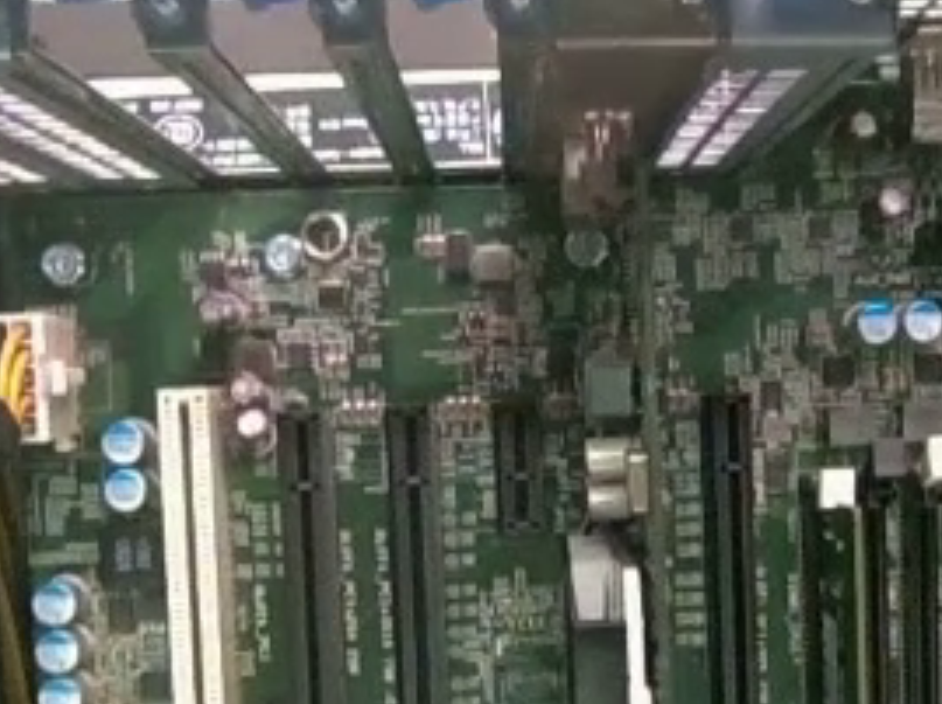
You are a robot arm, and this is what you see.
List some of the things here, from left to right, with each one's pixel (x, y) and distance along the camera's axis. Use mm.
blue capacitor: [57, 649], 258 mm
blue capacitor: [127, 443], 259 mm
blue capacitor: [127, 488], 259 mm
blue capacitor: [877, 323], 269 mm

